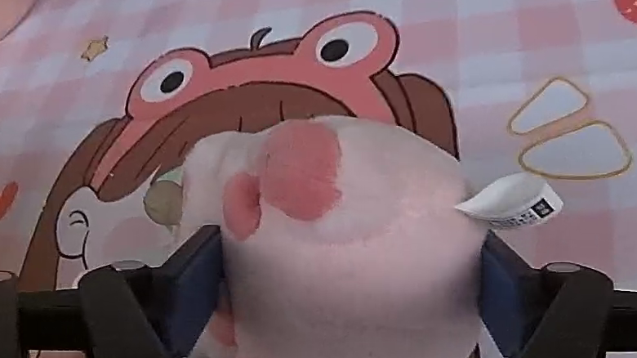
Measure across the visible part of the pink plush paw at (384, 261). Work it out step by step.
True size ~ 5.3 cm
Endpoints: (224, 265), (481, 259)
Size in pixels = sqrt((481 - 224)**2 + (265 - 259)**2) = 257 px
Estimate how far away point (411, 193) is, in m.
0.12
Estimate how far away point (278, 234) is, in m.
0.12
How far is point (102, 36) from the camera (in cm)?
36.3
